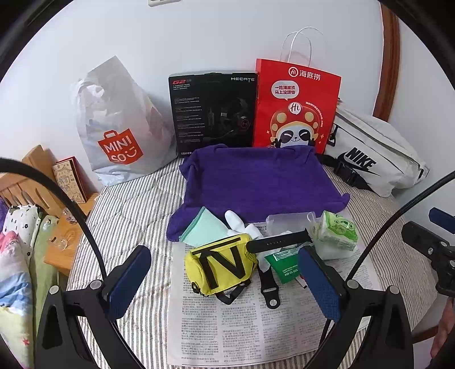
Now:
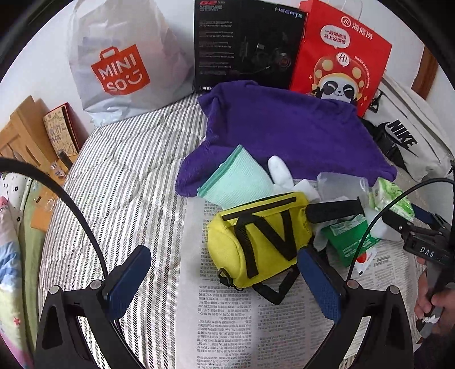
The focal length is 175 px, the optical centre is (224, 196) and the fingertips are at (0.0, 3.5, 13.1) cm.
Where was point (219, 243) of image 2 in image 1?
[190, 268]
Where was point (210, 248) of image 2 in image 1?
[186, 271]
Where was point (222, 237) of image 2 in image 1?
[191, 264]
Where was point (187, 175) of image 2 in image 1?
[173, 228]
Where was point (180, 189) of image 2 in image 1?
[169, 236]
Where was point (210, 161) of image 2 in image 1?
[186, 218]
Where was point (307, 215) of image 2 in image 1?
[247, 248]
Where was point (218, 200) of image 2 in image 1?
[193, 243]
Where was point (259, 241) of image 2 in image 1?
[217, 266]
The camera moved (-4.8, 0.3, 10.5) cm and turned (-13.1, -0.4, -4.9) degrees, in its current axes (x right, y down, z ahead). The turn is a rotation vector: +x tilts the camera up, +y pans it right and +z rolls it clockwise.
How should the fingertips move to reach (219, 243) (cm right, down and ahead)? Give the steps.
Same point in image 1: (190, 268)
Lens distortion: too large to triangulate
Depth by eye ≈ 13.9 cm
Right of the camera ≈ -0.4 cm
Down from the camera ≈ 3.9 cm
From the fingertips = (right, down, depth) - fingertips = (-0.4, 3.9, 13.9) - (0.0, 3.5, 13.1) = (-0.4, 0.4, 0.8) cm
Between the fingers? maybe
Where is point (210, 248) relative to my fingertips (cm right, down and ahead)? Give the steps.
Same point in image 1: (186, 271)
Lens distortion: too large to triangulate
Depth by eye ≈ 14.7 cm
Right of the camera = (x - centre x) × depth / focal length = (210 - 224) × 14.7 / 175 = -1.2 cm
Down from the camera = (y - centre y) × depth / focal length = (248 - 196) × 14.7 / 175 = 4.4 cm
From the fingertips = (right, down, depth) - fingertips = (-1.2, 4.4, 14.7) - (0.0, 3.5, 13.1) = (-1.2, 0.9, 1.6) cm
Between the fingers? maybe
